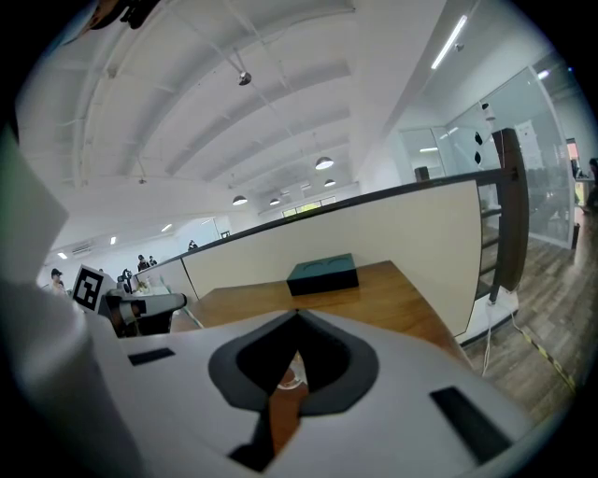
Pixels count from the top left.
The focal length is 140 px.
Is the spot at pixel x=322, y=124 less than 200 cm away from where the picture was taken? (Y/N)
N
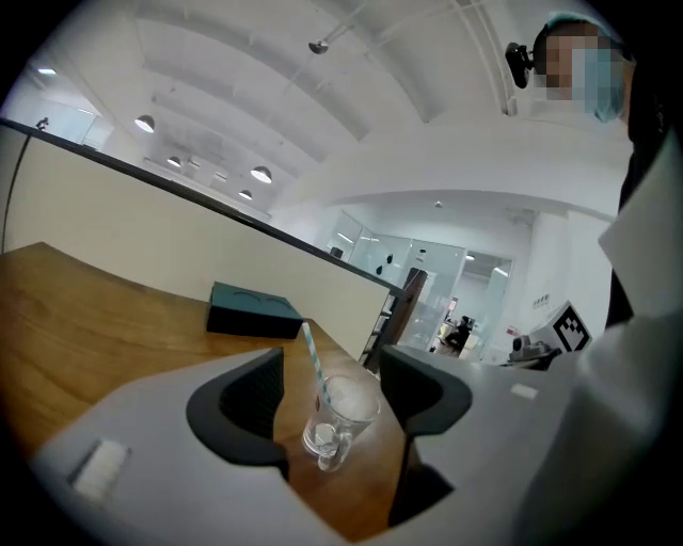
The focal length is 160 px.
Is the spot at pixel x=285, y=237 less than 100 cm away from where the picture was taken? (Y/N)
Y
